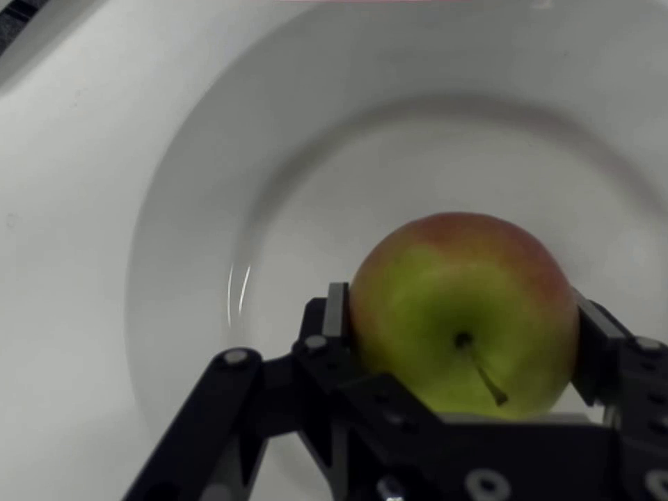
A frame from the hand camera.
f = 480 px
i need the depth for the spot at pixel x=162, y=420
205 millimeters

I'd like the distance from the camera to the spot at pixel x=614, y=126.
161 millimeters

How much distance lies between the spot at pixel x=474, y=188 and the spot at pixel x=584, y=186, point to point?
39 millimeters

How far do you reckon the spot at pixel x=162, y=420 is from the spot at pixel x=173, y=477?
138 millimeters

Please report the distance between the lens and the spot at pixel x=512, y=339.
126 millimeters

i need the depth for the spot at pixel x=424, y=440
80 millimeters

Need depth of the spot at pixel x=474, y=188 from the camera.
179 millimeters

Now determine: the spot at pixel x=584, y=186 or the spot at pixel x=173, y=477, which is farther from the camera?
the spot at pixel x=584, y=186

